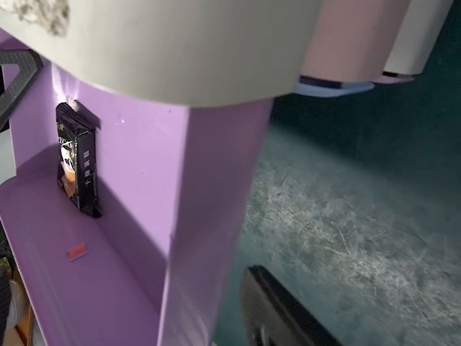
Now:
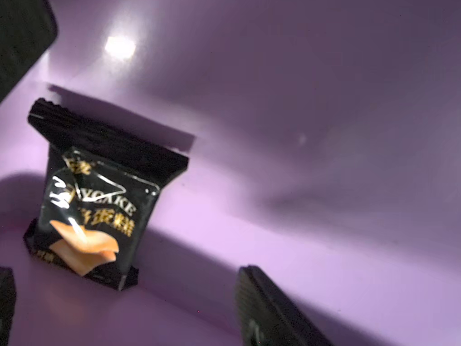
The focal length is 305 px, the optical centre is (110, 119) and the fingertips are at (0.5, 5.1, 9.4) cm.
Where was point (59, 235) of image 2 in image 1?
[63, 170]
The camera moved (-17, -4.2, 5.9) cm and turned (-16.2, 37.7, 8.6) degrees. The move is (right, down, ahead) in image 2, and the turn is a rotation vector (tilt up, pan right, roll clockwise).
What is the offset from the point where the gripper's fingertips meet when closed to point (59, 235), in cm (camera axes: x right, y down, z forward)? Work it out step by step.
In image 1: (63, 170)
Lens distortion: small
Without the rotation = (63, 170) rotated by (16.2, -37.7, -8.6) degrees = (-202, 112)
Parallax in x = -202 - 59 = -261 px
Pixels from centre = -202 - 110 = -312 px
Depth = (focal length * move right - pixels from centre * move ahead) / parallax = (305 * (-17) - (-312) * 5.9) / (-261) = (-5185 - (-1840.8)) / (-261) = -3344.2 / (-261) = 12.8 cm
Right of the camera ~ -2.1 cm
Down from the camera ~ 4.6 cm
From the fingertips = (right, down, depth) - fingertips = (-2.1, 4.6, 12.8) - (0.5, 5.1, 9.4) = (-2.6, -0.5, 3.4) cm
Between the fingers? no
